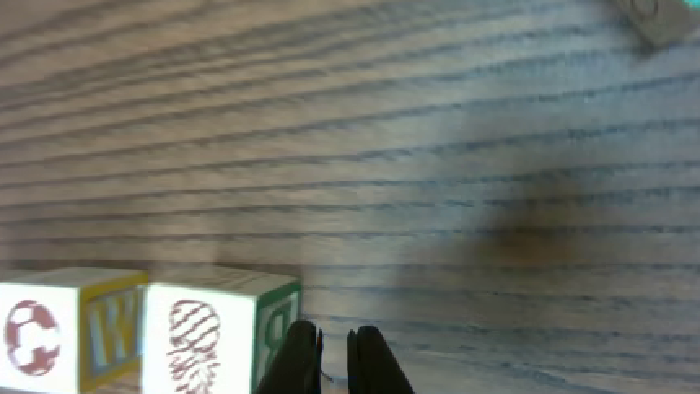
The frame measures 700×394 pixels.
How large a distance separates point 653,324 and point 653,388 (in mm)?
15

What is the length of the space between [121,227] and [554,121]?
136mm

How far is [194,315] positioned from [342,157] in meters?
0.057

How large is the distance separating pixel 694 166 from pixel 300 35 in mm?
108

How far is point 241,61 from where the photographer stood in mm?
158

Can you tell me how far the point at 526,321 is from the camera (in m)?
0.137

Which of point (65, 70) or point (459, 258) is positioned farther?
point (65, 70)

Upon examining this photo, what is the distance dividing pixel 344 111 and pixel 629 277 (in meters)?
0.084

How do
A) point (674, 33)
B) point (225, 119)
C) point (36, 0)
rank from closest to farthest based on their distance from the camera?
1. point (674, 33)
2. point (225, 119)
3. point (36, 0)

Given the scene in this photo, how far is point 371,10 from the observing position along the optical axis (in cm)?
14.6

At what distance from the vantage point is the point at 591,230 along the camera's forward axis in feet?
0.429

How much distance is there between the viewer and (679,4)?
0.098 meters

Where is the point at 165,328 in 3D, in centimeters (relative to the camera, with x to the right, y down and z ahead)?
(-4.6, 3.2, 13.4)

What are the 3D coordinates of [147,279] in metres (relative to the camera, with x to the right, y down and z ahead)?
(-0.065, 0.026, 0.171)

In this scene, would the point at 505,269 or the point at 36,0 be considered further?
the point at 36,0

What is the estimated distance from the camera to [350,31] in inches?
5.81

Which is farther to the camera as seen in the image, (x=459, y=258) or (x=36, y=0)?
(x=36, y=0)

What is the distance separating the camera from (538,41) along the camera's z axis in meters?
0.133

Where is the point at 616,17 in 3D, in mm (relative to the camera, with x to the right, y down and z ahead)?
(66, -44, 127)

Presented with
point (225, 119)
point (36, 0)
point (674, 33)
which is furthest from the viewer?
point (36, 0)

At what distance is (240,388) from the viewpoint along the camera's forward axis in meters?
0.128

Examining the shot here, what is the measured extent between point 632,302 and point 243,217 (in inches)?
4.21

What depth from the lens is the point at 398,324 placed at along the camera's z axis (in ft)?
0.482
